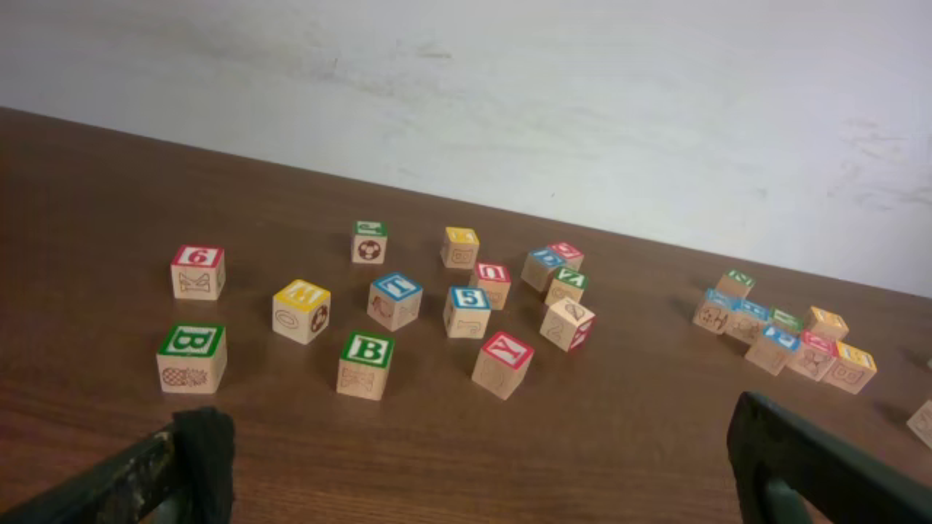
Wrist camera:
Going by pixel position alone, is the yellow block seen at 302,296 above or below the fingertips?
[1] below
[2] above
2
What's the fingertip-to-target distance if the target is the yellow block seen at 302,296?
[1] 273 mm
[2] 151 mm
1
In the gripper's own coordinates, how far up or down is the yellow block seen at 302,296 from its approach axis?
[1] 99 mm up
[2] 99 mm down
2
